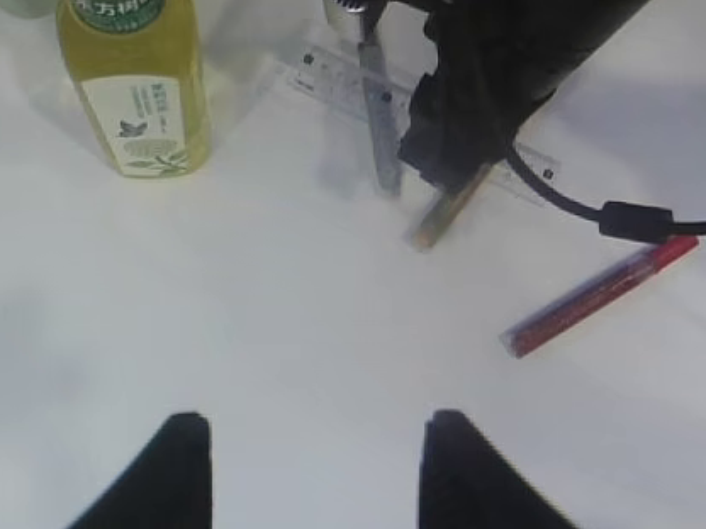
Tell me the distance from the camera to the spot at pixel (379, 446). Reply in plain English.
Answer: 462mm or so.
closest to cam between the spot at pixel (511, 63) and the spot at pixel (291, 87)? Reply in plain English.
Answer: The spot at pixel (511, 63) is nearer.
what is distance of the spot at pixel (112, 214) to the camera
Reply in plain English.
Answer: Maybe 479mm.
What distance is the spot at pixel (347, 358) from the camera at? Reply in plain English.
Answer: I'd estimate 472mm.
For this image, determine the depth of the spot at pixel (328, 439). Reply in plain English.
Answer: The camera is 459mm from the spot at pixel (328, 439).
